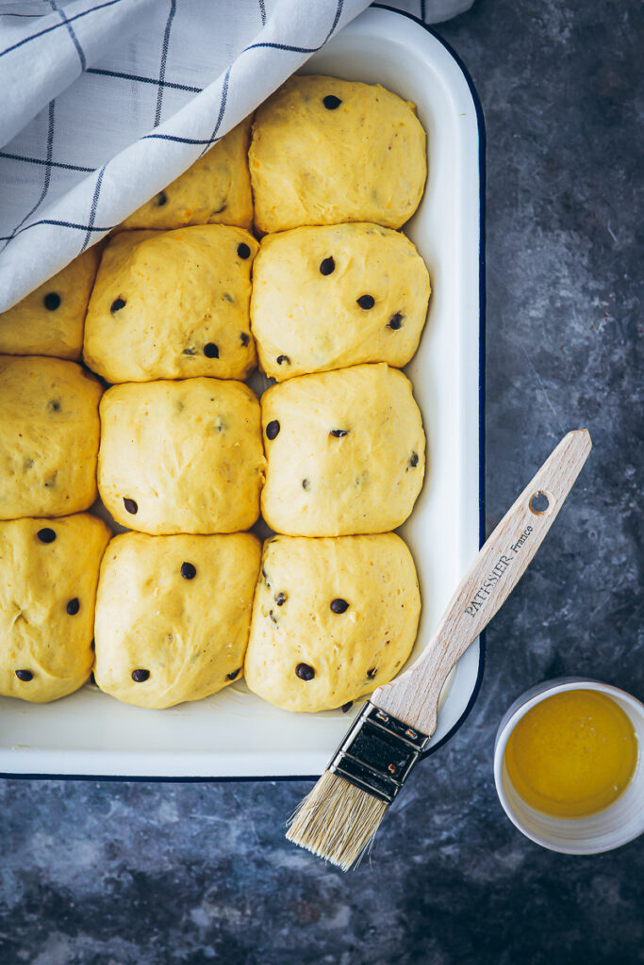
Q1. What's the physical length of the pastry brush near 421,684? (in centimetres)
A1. 21

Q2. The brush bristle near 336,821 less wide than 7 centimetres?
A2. yep

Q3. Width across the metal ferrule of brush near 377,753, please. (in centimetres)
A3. 3

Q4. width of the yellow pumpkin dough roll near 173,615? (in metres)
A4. 0.07

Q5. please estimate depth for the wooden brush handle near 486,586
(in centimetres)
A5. 42

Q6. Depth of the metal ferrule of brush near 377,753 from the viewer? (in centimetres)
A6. 42

